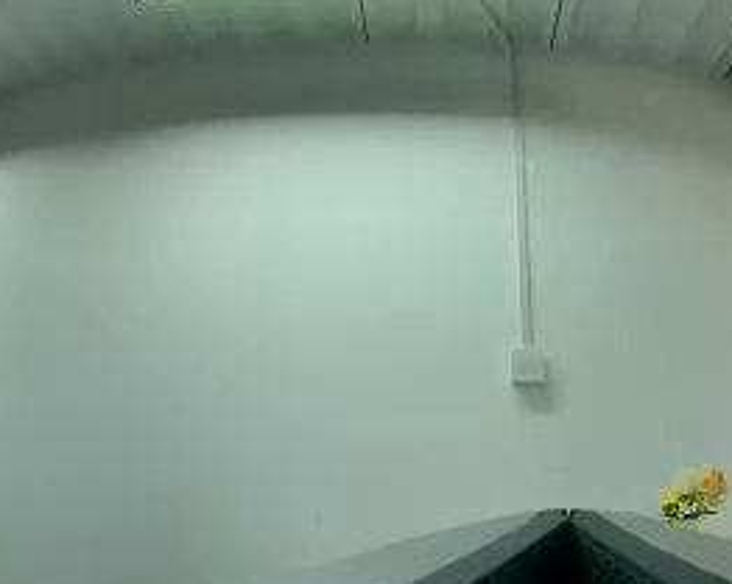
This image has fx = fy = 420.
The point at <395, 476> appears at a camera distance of 100 cm.
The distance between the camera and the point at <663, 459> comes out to 83 cm.
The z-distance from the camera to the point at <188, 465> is 114 cm.
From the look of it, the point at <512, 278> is 111 cm from the camera.
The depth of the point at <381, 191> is 131 cm.
